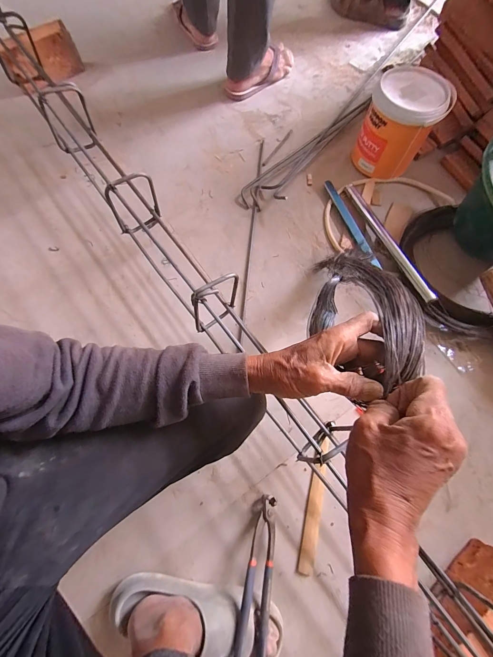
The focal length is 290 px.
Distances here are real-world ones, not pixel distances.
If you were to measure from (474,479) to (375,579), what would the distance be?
52.9 cm

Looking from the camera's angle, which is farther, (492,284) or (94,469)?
(492,284)

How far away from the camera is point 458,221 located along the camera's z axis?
675mm

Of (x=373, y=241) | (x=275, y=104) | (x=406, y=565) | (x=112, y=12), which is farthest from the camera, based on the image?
(x=112, y=12)

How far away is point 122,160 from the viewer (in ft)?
2.472

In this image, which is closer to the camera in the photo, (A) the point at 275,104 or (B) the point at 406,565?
(B) the point at 406,565

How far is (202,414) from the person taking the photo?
366mm

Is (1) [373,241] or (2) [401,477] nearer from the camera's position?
(2) [401,477]

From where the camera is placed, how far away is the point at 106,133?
0.775 m

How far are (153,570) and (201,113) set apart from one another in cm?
105.8

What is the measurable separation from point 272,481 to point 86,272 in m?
0.606

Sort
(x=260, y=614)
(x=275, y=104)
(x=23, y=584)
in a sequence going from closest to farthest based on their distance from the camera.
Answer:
(x=23, y=584), (x=260, y=614), (x=275, y=104)

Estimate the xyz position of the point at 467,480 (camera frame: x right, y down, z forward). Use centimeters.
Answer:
(42.4, 29.2, 54.7)

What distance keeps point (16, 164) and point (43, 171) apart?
6.1cm

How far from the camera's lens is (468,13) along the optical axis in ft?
2.114

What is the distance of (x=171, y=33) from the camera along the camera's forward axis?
0.901m

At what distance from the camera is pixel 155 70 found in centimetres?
83.5

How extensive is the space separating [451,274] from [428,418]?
613 millimetres

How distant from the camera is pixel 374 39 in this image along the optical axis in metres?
0.864

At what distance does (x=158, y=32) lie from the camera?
2.961 feet

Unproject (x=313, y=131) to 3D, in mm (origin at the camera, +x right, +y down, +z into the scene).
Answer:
(179, -525, 759)

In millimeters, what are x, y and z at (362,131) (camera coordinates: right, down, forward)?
(275, -465, 674)

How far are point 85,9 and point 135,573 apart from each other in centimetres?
159.8
